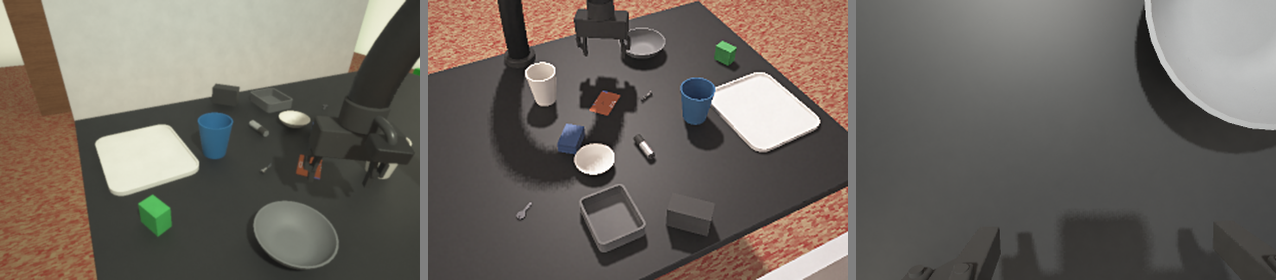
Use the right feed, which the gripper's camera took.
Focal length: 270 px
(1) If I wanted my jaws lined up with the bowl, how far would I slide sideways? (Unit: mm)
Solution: right 92
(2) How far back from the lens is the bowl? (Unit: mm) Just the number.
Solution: 168
